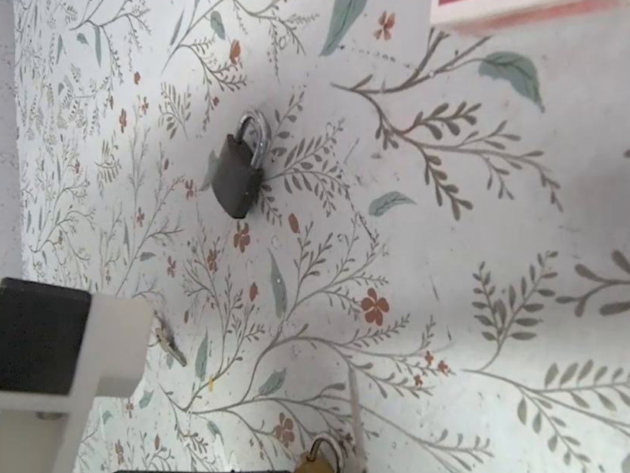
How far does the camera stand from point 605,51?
0.13 metres

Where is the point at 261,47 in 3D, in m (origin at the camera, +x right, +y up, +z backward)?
(-0.026, 0.090, -0.266)

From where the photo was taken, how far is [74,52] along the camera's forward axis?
531 millimetres

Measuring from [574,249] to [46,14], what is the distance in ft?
2.10

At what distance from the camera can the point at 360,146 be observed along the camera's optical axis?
0.686 ft

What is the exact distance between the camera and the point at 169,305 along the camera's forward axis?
1.181 feet

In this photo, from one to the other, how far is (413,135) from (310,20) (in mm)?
83

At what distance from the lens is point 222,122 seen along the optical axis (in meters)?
0.30

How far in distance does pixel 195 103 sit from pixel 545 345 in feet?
0.82

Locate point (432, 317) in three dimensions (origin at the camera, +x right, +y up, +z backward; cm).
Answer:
(4.3, -2.7, -18.0)

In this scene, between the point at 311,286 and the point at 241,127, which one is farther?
the point at 241,127

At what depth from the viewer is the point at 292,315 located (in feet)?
0.81

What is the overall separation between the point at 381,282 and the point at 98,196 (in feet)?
1.16

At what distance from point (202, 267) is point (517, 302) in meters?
0.21

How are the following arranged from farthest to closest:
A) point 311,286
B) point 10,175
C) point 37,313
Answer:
point 10,175
point 311,286
point 37,313

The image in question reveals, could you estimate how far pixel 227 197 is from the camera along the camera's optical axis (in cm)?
27.2

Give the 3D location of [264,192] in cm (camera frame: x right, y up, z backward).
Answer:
(-2.4, 2.1, -26.6)

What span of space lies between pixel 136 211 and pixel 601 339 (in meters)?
0.35

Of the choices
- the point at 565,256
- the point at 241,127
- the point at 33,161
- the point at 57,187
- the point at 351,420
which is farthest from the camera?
the point at 33,161

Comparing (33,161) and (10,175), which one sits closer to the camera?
(33,161)

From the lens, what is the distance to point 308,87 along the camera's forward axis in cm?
23.6

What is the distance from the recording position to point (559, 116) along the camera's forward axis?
142mm
